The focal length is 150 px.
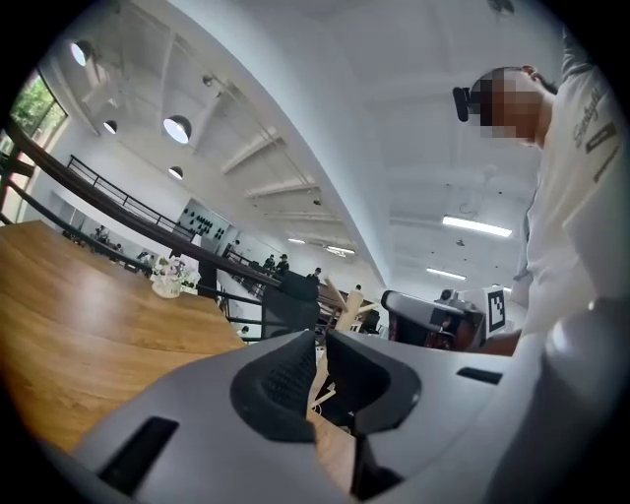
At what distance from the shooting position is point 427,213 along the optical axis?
112.96 inches

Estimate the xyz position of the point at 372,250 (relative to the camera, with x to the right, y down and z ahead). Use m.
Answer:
(1.149, -0.065, 2.932)

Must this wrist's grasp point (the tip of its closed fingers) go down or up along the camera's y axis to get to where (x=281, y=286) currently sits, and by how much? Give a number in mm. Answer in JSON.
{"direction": "down", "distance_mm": 169}

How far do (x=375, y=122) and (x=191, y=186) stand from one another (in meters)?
6.21

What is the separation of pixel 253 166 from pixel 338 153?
381.9 centimetres

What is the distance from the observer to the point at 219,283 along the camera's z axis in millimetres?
5071

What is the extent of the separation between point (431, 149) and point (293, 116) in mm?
2243

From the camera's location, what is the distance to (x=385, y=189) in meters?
2.89

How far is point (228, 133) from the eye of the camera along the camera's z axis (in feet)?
9.91

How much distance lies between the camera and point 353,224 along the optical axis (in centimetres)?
217.9

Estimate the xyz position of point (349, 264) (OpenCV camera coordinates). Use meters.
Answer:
(1.420, 0.451, 6.192)

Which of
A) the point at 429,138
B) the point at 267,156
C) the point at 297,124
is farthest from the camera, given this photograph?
the point at 267,156

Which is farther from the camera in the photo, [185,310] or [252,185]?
[252,185]

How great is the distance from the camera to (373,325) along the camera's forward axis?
462.1 centimetres

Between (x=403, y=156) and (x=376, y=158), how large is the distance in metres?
0.48

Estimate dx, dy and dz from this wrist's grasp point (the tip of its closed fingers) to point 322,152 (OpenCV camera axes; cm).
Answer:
(5.2, -107.0, 120.6)

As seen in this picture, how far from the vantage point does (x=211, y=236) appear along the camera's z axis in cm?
636.3

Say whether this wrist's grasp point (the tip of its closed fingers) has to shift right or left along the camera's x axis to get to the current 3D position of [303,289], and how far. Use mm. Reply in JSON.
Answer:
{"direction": "left", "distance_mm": 101}

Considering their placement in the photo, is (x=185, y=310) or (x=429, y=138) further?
(x=429, y=138)

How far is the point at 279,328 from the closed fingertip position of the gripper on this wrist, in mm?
927

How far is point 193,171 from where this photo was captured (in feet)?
13.75

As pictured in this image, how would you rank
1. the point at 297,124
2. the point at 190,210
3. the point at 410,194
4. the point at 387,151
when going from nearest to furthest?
the point at 297,124 < the point at 387,151 < the point at 410,194 < the point at 190,210

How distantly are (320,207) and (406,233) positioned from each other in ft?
8.80

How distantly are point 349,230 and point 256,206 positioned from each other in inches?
221.47

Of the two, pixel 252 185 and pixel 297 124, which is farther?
pixel 252 185

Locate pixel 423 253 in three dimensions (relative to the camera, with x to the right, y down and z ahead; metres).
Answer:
(3.406, -0.008, 4.130)

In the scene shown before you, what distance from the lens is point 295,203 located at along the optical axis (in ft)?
16.53
